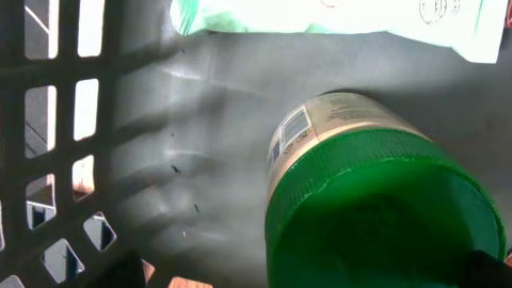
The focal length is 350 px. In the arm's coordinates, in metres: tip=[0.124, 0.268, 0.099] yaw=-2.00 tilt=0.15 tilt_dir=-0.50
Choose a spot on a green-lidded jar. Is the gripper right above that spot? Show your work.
Green-lidded jar: pixel (380, 213)
Going straight down, the gripper lands at: (295, 269)
Offset right in the image ≈ 0.021 m
Offset up in the image ≈ 0.019 m
Image right, in the arm's axes = (cos(yaw), sin(yaw)) = (cos(-2.00), sin(-2.00)) = (-0.416, -0.909)
Image up, in the arm's axes = (-sin(yaw), cos(yaw)) = (0.909, -0.416)
Move = offset right × image right + offset up × image up = 0.021 × (-0.416, -0.909) + 0.019 × (0.909, -0.416) = (0.009, -0.027) m
Target = tip + move = (0.124, 0.268) + (0.009, -0.027) = (0.133, 0.241) m
Distance to move = √(0.009² + (-0.027)²) = 0.028 m
Lined up (within 0.02 m)? 0.028 ≥ 0.02, so no
